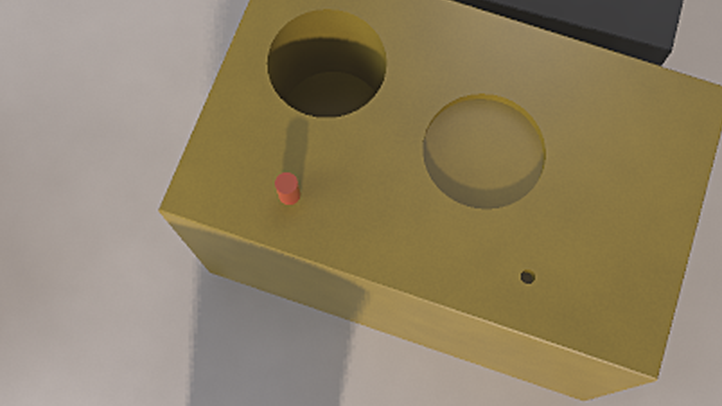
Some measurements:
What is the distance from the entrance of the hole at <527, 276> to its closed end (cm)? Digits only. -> 0.4
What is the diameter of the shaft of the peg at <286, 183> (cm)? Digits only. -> 0.7
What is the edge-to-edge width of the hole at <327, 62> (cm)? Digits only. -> 3.7
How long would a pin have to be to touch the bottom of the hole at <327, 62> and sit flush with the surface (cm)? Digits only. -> 4.1
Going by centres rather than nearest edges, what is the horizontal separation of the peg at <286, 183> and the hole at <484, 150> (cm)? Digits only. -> 6.1
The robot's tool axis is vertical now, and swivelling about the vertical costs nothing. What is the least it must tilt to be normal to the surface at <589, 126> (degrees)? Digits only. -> 0
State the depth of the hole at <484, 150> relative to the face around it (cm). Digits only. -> 0.4
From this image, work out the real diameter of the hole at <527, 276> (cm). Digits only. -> 0.4
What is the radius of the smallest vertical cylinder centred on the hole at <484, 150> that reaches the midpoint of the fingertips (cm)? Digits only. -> 9.5
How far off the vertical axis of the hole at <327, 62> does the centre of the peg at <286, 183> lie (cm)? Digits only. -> 4.5
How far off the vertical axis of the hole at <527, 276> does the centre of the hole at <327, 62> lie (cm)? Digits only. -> 9.1
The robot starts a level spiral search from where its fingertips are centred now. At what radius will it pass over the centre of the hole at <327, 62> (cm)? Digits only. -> 11.9
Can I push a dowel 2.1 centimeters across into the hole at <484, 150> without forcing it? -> Yes.
